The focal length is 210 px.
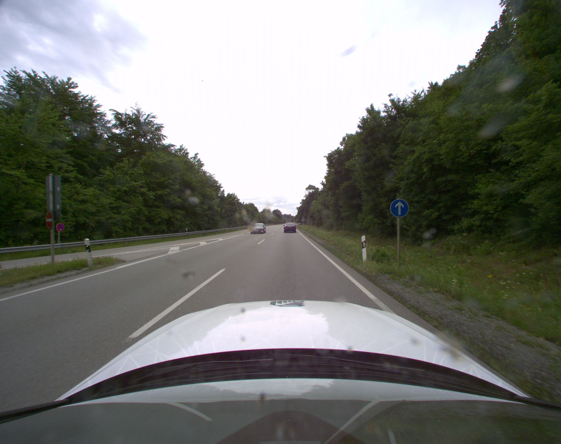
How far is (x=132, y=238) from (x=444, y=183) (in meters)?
23.4

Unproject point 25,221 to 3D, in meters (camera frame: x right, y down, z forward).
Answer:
(-18.31, 0.03, 14.83)

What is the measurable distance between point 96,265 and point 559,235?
1447cm

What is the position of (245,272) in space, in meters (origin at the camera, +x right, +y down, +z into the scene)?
(-1.19, 1.55, 6.37)

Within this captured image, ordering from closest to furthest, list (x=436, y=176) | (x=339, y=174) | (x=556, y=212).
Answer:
1. (x=556, y=212)
2. (x=436, y=176)
3. (x=339, y=174)

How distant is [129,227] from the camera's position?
22890 mm

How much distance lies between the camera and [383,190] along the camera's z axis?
12.5 metres

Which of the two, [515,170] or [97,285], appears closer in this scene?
[97,285]

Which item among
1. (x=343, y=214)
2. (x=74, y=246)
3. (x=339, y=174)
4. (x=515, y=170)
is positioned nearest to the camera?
(x=515, y=170)

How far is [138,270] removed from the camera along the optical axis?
278 inches

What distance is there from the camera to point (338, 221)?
29.8 metres

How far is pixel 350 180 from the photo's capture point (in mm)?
21834

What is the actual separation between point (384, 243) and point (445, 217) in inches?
170

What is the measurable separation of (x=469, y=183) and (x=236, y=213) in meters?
59.3

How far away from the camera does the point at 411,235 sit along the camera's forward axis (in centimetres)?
1042

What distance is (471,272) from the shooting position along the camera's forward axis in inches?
244

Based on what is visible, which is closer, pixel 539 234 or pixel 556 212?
pixel 556 212

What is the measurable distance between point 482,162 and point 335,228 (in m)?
23.2

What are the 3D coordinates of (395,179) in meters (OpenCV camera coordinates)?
(6.11, -2.23, 11.54)

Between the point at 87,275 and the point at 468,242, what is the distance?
1329cm

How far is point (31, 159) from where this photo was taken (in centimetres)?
1504

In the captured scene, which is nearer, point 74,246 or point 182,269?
point 182,269

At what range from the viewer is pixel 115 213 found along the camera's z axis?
21060mm
